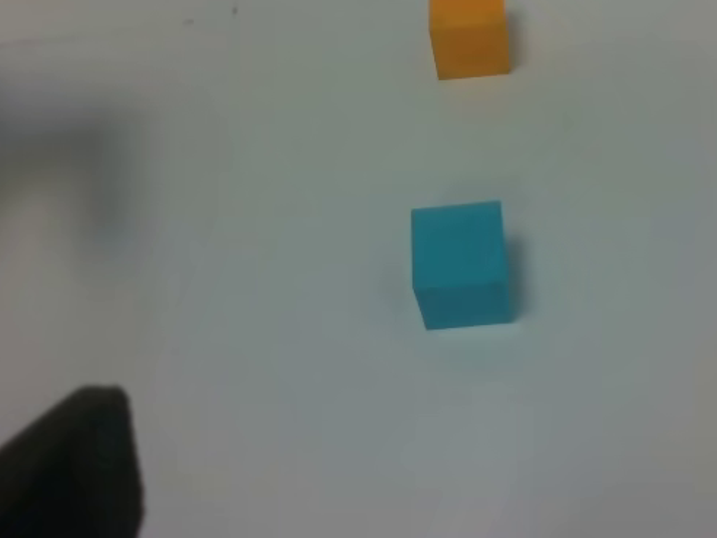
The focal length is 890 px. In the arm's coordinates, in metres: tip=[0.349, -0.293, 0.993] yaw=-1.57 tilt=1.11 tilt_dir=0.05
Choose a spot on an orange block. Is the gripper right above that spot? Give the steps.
Orange block: at (468, 29)
Going straight down, the gripper lands: below the picture
Gap right in the picture ≈ 0.015 m
Gap up in the picture ≈ 0.309 m
Picture right, in the arm's axes = (cos(yaw), sin(yaw)) = (cos(-1.57), sin(-1.57)) = (0.001, -1.000)
Picture up, in the arm's axes = (-sin(yaw), cos(yaw)) = (1.000, 0.001)
Move = gap right * picture right + gap up * picture up = 0.015 * (0.001, -1.000) + 0.309 * (1.000, 0.001) = (0.309, -0.015) m
Target = tip + move = (0.349, -0.293) + (0.309, -0.015) = (0.658, -0.308) m
Length of the move = sqrt(0.309^2 + (-0.015)^2) = 0.309 m
Lined up (within 0.02 m)? 0.309 >= 0.02, so no
